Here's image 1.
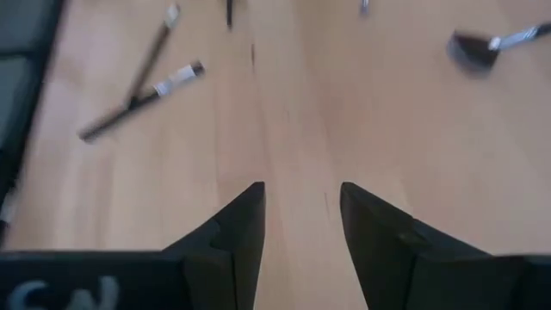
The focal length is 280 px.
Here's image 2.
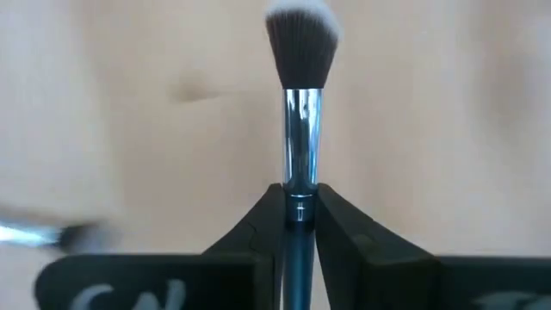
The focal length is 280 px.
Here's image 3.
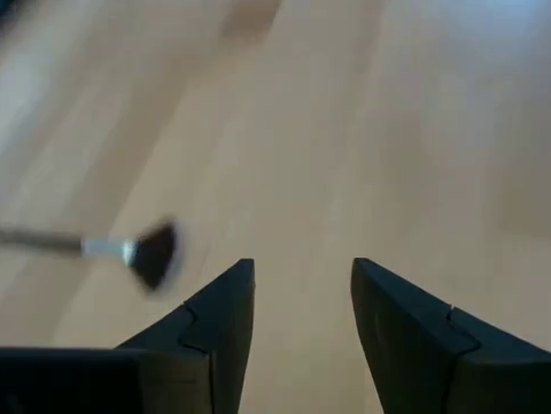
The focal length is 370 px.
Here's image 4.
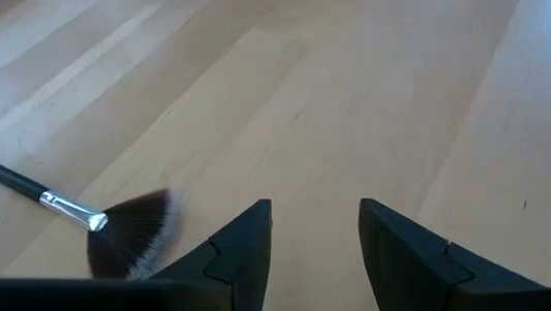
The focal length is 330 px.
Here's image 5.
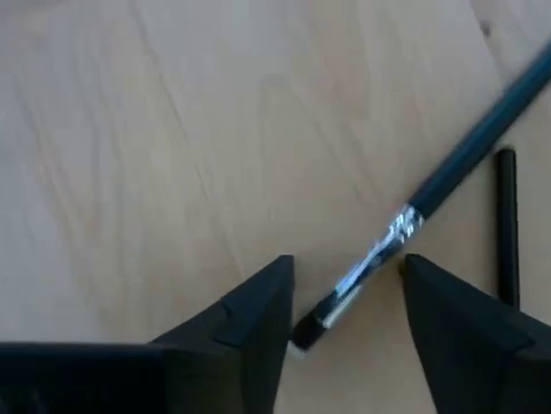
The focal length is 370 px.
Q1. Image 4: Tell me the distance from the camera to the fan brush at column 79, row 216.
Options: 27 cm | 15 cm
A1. 15 cm

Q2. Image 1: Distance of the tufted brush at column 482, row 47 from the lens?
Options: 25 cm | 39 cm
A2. 25 cm

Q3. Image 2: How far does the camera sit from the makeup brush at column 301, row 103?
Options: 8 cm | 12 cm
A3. 8 cm

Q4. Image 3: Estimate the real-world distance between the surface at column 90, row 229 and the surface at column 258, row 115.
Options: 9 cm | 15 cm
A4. 15 cm

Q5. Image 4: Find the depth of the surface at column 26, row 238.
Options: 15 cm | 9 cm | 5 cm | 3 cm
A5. 15 cm

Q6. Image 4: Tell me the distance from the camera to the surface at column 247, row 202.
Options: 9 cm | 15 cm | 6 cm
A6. 15 cm

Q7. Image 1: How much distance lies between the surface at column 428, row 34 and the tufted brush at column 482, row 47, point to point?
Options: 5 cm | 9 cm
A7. 5 cm

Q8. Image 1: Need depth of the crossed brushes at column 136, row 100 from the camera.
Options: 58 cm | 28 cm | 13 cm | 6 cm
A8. 28 cm

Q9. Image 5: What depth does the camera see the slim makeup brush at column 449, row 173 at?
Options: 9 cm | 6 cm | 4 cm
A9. 9 cm

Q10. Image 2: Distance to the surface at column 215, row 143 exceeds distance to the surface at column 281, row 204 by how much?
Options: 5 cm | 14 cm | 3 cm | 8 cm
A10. 8 cm

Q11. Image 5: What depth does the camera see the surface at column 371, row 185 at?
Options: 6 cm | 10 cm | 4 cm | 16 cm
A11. 10 cm

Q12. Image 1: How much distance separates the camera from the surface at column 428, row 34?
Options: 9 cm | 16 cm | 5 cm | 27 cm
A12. 27 cm

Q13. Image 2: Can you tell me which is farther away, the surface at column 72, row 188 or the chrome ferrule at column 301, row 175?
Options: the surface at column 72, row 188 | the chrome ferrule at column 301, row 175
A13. the surface at column 72, row 188

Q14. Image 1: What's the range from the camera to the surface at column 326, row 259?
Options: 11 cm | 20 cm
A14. 20 cm

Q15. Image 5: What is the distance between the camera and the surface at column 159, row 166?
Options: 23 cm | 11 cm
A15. 11 cm

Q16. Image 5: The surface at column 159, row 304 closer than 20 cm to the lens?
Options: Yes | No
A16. Yes

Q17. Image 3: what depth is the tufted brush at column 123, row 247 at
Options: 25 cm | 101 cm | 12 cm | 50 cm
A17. 25 cm

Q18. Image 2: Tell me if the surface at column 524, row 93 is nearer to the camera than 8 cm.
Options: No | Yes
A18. No

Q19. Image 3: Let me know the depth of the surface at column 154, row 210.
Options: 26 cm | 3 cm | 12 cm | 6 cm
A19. 26 cm

